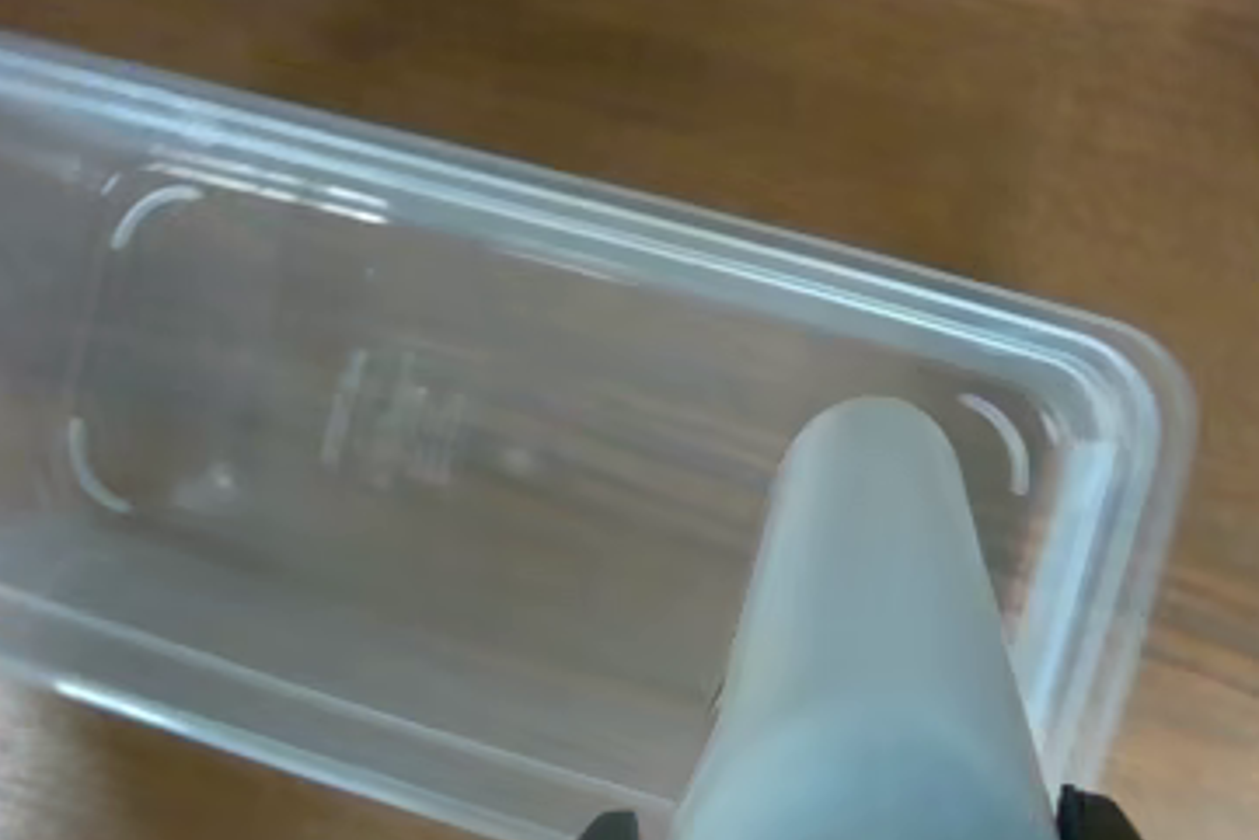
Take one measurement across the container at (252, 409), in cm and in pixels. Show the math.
True size ≈ 13.9 cm
Edges: (331, 781), (491, 157)
Size in the image = √((491 - 331)² + (781 - 157)²) = 644 px
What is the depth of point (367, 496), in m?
0.339
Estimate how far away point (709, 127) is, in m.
0.325
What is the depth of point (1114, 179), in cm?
31.2
